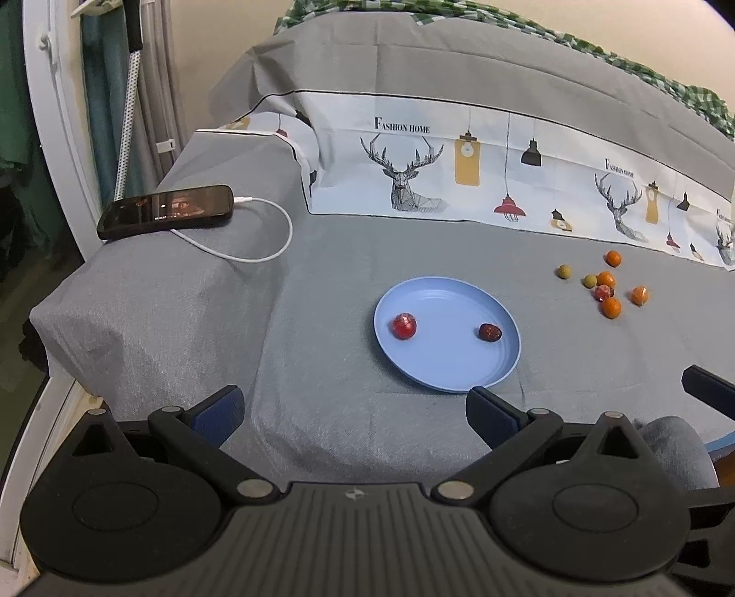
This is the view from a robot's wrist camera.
the point at (280,434) camera range = 34.9 cm.
the point at (327,137) depth = 67.5 cm.
larger camera distance the point at (302,265) or the point at (261,515) = The point at (302,265).
estimated depth of the point at (564,346) = 44.3 cm.
deeper object, the point at (208,390) vs the point at (603,156) = The point at (603,156).
est. distance the point at (327,137) to the point at (261,515) = 74.3 cm.
distance the point at (208,390) to the point at (280,434) = 12.1 cm.
